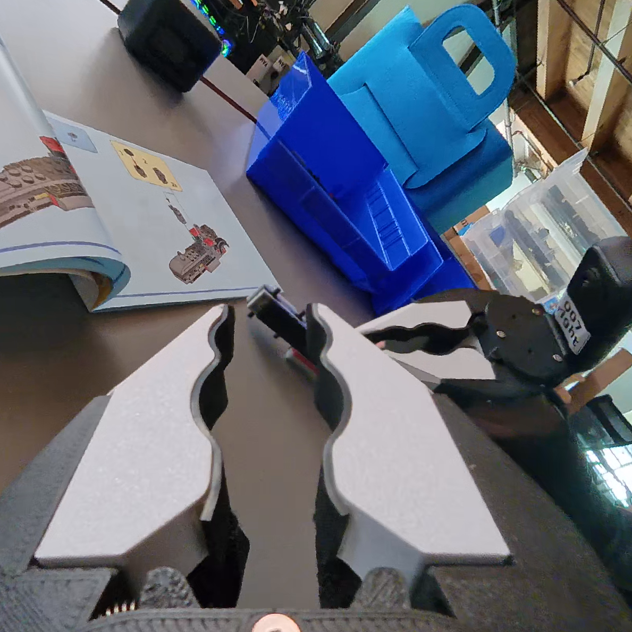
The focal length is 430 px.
**Ranking the black box at x=170, y=31 and the spot at pixel x=547, y=513 by distance from the camera, which comes out farther?**
The black box at x=170, y=31.

**Estimate the distance that separates the black box at x=170, y=31 and the spot at pixel x=185, y=90.**
~2.2 inches.

**Quick one: depth of the spot at pixel x=153, y=169?**
~11.7 inches.

**How much distance separates the camera from the spot at pixel x=441, y=525?**
~2.6 inches.

**What's nearer the camera in this picture, the spot at pixel x=89, y=274 or the spot at pixel x=458, y=265?**
The spot at pixel x=89, y=274.

